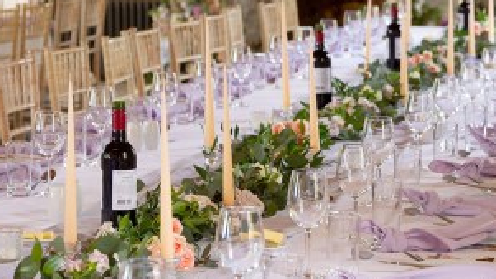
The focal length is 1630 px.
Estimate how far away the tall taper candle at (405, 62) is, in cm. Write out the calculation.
Endpoints: (405, 10), (403, 102)
Physical size: about 34.7 cm
Apparent size = sqrt((405 - 403)^2 + (102 - 10)^2) = 92 px
Distance from the camera = focal length * physical size / apparent size = 1630 * 34.7 / 92 = 614.8 cm
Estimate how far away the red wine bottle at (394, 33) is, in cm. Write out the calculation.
Endpoints: (393, 3), (393, 71)
Physical size: about 32.2 cm
Apparent size = 71 - 3 = 68 px
Distance from the camera = focal length * physical size / apparent size = 1630 * 32.2 / 68 = 771.9 cm
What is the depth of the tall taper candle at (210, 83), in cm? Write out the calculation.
Endpoints: (209, 18), (209, 151)
Physical size: about 37.1 cm
Apparent size = 151 - 18 = 133 px
Distance from the camera = focal length * physical size / apparent size = 1630 * 37.1 / 133 = 454.7 cm
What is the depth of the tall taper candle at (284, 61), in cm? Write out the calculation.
Endpoints: (282, 0), (286, 110)
Physical size: about 39.0 cm
Apparent size = sqrt((286 - 282)^2 + (110 - 0)^2) = 110 px
Distance from the camera = focal length * physical size / apparent size = 1630 * 39.0 / 110 = 577.9 cm
